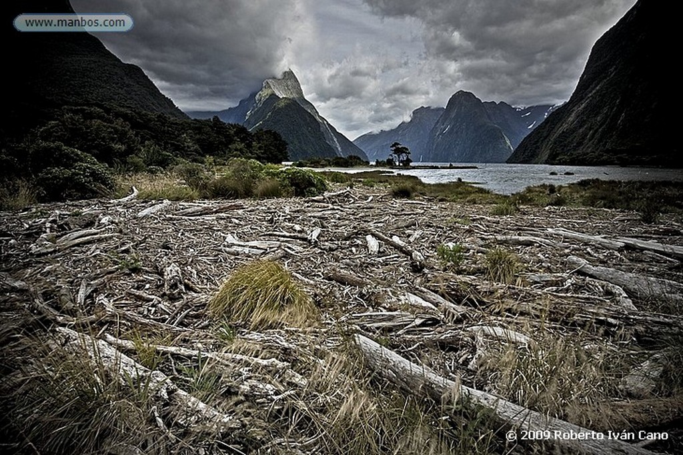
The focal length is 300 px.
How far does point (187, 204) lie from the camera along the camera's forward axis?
7.53 metres

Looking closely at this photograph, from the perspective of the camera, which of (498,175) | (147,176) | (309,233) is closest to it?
(309,233)

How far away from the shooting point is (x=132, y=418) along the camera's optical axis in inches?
56.2

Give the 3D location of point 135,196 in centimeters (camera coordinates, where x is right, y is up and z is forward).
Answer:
(-589, 88, 855)

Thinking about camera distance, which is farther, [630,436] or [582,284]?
[582,284]

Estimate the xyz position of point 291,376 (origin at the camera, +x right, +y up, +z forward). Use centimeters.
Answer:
(-31, -92, 186)

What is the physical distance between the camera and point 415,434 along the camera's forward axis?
1455mm

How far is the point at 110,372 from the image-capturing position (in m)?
1.67

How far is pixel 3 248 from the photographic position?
3.84 metres

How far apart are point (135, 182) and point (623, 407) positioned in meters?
13.9

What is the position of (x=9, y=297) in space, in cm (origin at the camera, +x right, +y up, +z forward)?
(-284, -60, 256)

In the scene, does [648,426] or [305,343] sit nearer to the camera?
[648,426]

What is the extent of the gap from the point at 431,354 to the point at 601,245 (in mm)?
4376

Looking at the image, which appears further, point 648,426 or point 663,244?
point 663,244

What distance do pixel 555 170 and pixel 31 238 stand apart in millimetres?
71985

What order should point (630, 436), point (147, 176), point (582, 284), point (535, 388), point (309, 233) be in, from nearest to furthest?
1. point (630, 436)
2. point (535, 388)
3. point (582, 284)
4. point (309, 233)
5. point (147, 176)

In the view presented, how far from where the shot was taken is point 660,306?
281cm

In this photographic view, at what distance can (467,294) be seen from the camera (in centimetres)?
302

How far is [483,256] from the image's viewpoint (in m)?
4.27

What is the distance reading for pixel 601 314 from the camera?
2.60 meters

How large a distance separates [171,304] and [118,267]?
45.0 inches

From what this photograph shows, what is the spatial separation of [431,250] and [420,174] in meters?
38.3

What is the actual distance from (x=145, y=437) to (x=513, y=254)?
4.31 metres
